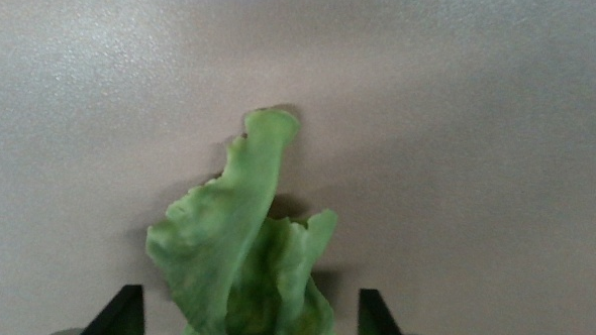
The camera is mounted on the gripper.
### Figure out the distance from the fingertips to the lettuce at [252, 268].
The lettuce at [252, 268] lies roughly 0.041 m from the fingertips.

